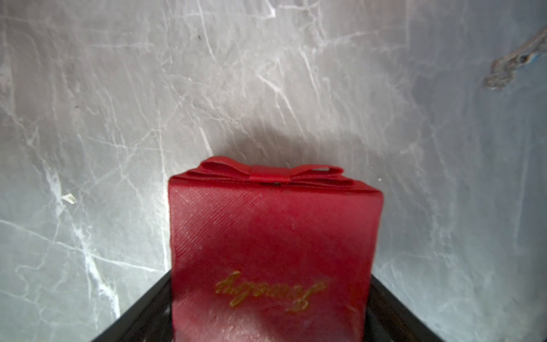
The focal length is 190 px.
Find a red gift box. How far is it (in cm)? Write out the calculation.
Location: (274, 232)
Edge pixels: (171, 249), (374, 249)
Span in the image = 374 - 171 = 203 px
Physical span: about 7.9 cm
Depth = focal length * physical span / span in the image = 190 * 7.9 / 203 = 7.4 cm
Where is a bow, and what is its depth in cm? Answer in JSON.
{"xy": [240, 171], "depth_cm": 7.6}
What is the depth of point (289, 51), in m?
0.10
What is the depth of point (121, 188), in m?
0.11
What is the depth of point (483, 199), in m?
0.11
